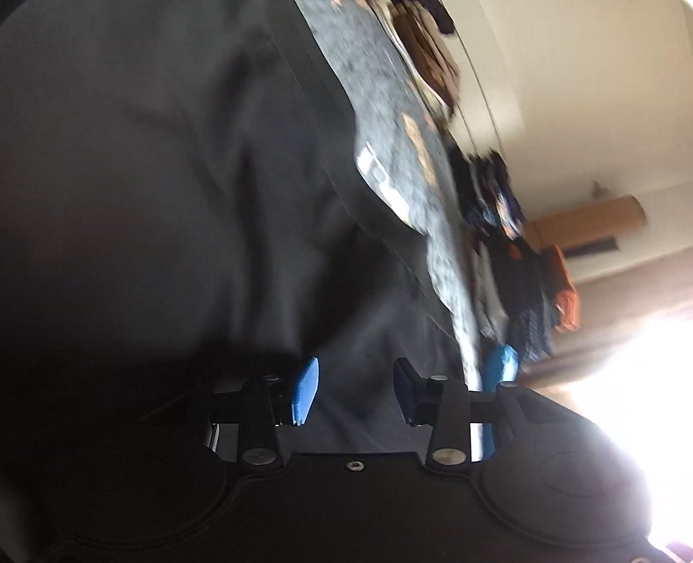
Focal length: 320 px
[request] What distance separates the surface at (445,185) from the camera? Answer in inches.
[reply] 35.1 in.
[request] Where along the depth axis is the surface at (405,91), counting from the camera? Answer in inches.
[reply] 30.5 in.
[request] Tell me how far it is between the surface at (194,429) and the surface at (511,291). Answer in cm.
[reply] 83.2 cm.
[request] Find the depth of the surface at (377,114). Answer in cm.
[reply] 44.1 cm.
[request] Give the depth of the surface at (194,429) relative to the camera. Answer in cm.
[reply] 7.1 cm.
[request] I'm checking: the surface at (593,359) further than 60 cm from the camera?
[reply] Yes.
